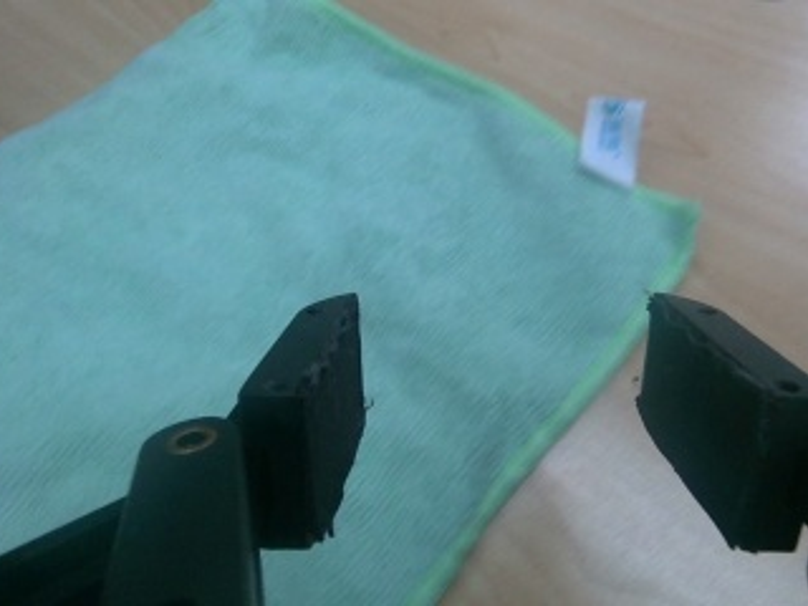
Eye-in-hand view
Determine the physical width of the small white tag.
It measures about 2.1 centimeters.
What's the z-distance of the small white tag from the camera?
Maybe 22.8 centimeters.
